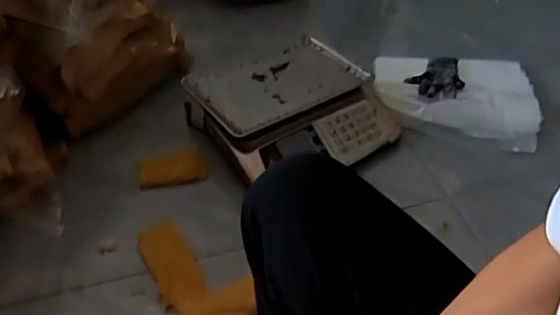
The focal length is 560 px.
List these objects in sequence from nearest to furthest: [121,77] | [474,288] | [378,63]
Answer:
1. [474,288]
2. [121,77]
3. [378,63]

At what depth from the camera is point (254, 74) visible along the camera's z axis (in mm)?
1163

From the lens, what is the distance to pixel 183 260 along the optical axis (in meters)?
0.952

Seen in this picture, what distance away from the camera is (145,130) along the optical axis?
1.177 metres

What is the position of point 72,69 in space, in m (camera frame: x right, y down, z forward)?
(-0.407, -0.172, 1.103)

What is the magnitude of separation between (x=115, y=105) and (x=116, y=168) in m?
0.139

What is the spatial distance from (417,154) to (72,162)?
2.224 feet

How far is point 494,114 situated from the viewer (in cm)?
115.4

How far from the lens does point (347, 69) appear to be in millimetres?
1161

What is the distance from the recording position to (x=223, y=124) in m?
1.059

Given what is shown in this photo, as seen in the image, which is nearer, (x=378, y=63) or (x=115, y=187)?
(x=115, y=187)

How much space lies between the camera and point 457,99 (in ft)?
3.855

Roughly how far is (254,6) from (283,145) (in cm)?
72.5

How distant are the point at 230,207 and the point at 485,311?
70.0 centimetres

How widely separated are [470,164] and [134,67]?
0.699 metres

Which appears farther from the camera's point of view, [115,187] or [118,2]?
[118,2]

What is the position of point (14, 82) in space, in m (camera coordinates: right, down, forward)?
(-0.477, -0.134, 1.011)

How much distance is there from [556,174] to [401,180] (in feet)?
0.911

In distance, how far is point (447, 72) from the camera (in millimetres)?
1234

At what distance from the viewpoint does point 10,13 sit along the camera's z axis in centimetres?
100.6

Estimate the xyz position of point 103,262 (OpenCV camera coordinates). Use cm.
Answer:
(-29.4, 17.5, 93.4)

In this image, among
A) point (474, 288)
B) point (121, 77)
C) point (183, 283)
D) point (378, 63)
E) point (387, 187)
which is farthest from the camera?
point (378, 63)

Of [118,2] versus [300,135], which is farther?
[118,2]
